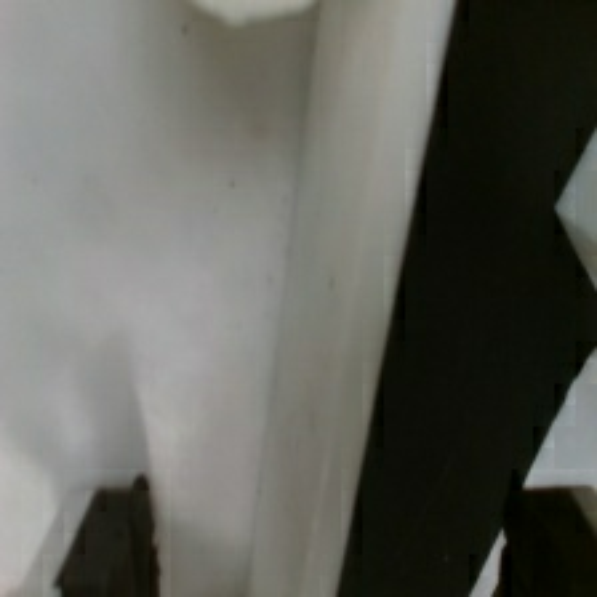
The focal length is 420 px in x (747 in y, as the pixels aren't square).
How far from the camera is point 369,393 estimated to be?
6.3 centimetres

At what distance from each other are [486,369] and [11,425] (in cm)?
11.2

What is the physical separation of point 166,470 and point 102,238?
1.23 inches

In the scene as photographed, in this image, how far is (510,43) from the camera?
9.1 cm

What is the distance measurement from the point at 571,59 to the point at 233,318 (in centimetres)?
8.3

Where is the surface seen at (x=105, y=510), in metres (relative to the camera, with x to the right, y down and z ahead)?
(-0.036, 0.022, 0.077)

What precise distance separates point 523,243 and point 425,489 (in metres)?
0.05

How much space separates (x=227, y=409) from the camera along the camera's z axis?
0.289ft

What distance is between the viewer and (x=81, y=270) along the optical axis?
7.2 centimetres

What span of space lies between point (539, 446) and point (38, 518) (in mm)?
139

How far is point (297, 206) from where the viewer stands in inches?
3.11

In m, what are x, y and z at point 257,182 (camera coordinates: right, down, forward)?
(-0.008, -0.011, 0.077)

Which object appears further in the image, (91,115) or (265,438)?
(265,438)

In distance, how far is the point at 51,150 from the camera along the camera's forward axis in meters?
0.07

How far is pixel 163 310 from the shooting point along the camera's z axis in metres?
0.08

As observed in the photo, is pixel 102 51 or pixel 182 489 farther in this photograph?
pixel 182 489

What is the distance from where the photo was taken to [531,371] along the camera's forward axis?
12.5cm

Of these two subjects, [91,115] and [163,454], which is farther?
[163,454]

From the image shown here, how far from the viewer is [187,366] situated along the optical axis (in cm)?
8.3

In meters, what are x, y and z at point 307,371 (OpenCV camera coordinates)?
(0.001, 0.008, 0.072)

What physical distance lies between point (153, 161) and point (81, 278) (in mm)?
17
